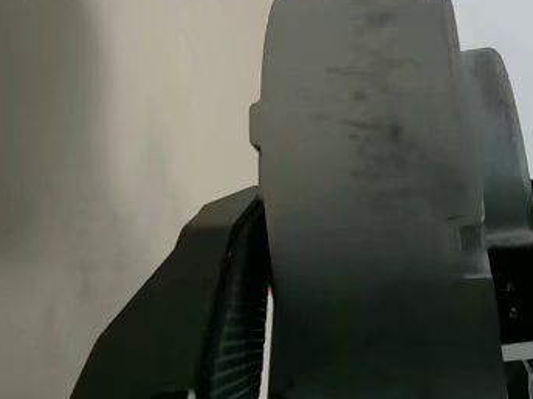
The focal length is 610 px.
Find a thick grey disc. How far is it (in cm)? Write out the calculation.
Position in the image: (380, 246)
Opposite edges: (268, 238), (482, 218)
Apparent size = sqrt((482 - 268)^2 + (238 - 218)^2) = 215 px
True size: about 2.8 cm
Depth = focal length * true size / apparent size = 610 * 2.8 / 215 = 7.9 cm
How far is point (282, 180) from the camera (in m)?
0.082
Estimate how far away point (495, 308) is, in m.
0.075
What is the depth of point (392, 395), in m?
0.081
